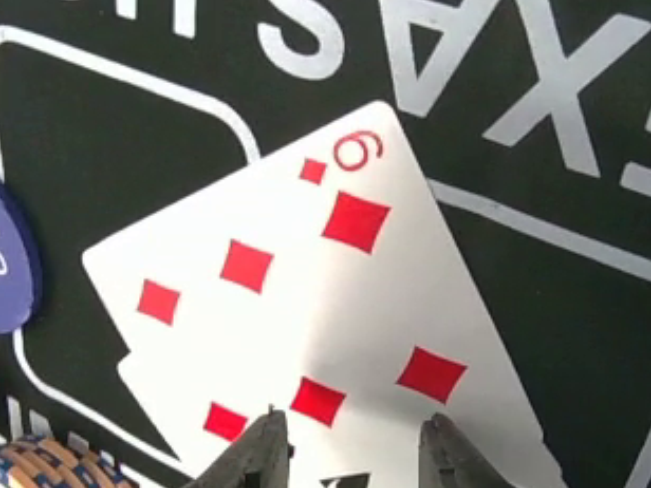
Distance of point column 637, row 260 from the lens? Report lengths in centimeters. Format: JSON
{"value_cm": 12}

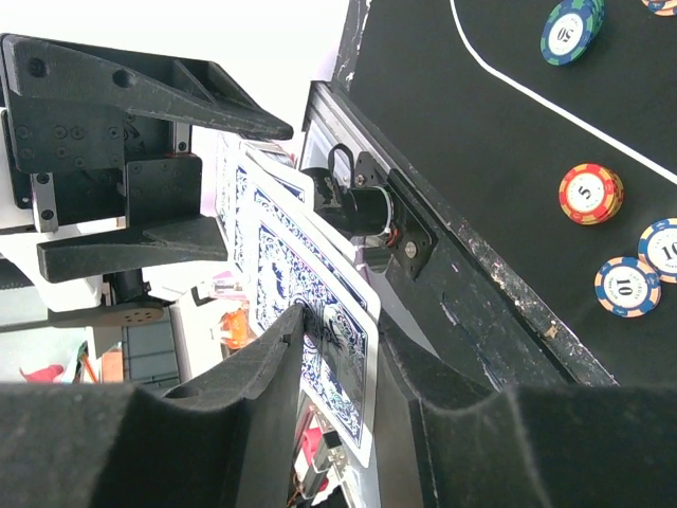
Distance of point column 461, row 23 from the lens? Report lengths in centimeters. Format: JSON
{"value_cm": 40}

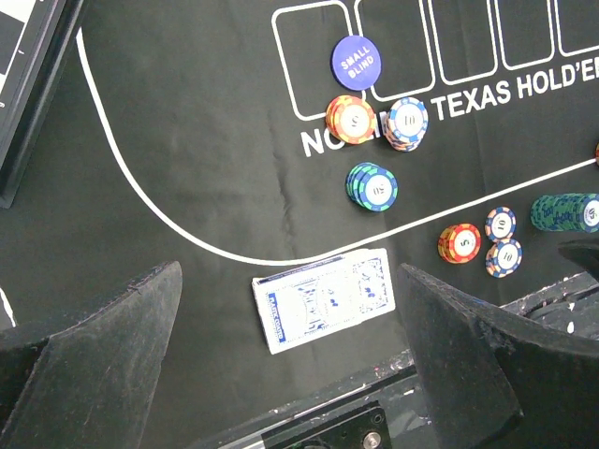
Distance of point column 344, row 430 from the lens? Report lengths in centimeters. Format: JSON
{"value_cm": 38}

